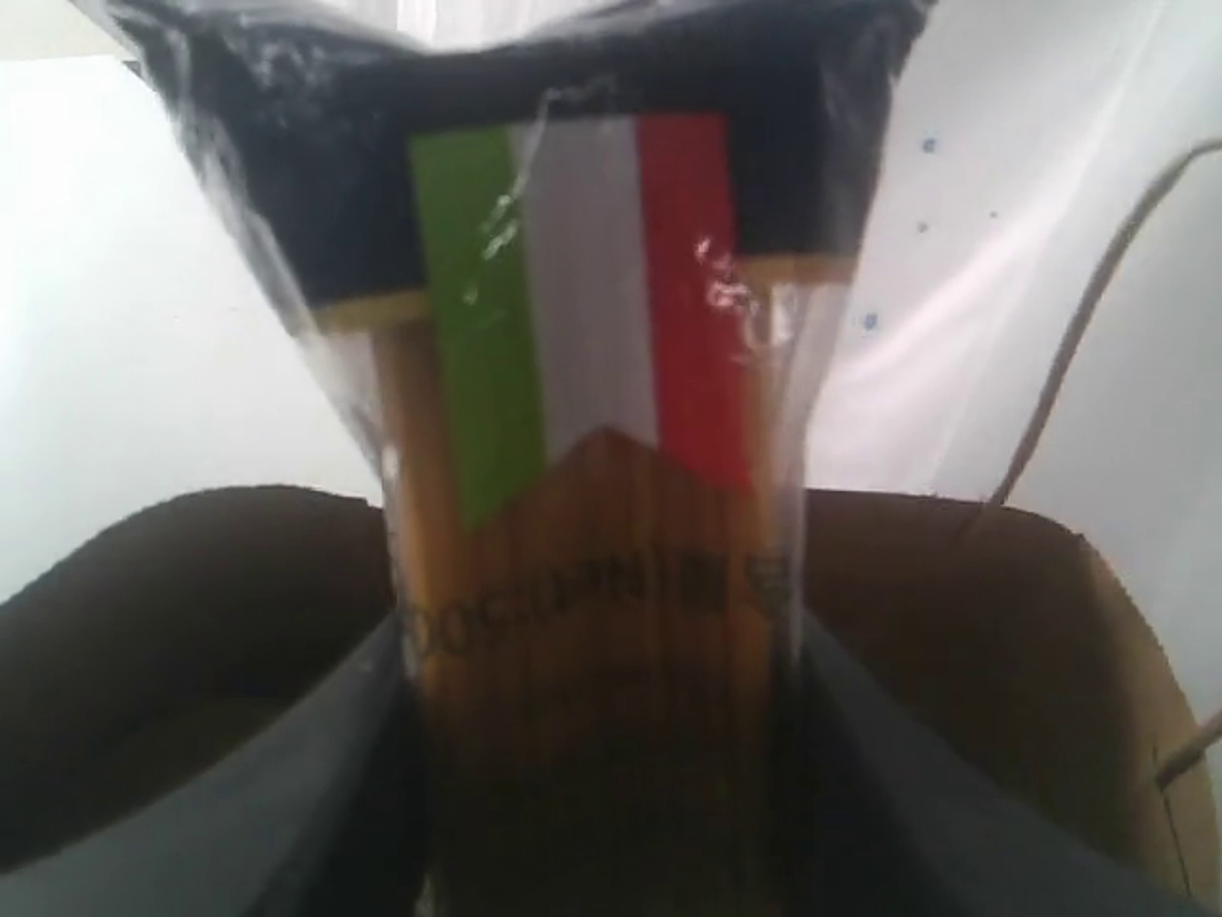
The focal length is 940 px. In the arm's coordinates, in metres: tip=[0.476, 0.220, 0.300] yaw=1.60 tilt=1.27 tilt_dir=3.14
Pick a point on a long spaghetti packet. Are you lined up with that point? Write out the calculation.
Long spaghetti packet: at (583, 480)
Where the gripper would land if lowered vertically: (604, 671)
Error right in the picture ≈ -0.007 m
Error up in the picture ≈ -0.013 m (measured parallel to the ground, though from here the point appears above the landing spot)
Picture right, in the arm's axes = (cos(yaw), sin(yaw)) = (cos(1.60), sin(1.60)) = (-0.029, 1.000)
Picture up, in the arm's axes = (-sin(yaw), cos(yaw)) = (-1.000, -0.029)
Move = error right × picture right + error up × picture up = -0.007 × (-0.029, 1.000) + (-0.013) × (-1.000, -0.029) = (0.013, -0.007) m
Goal = tip + move = (0.476, 0.220) + (0.013, -0.007) = (0.489, 0.213) m
Length of the move = √(0.013² + (-0.007)²) = 0.015 m
Lined up (within 0.02 m)? 0.015 < 0.02, so yes
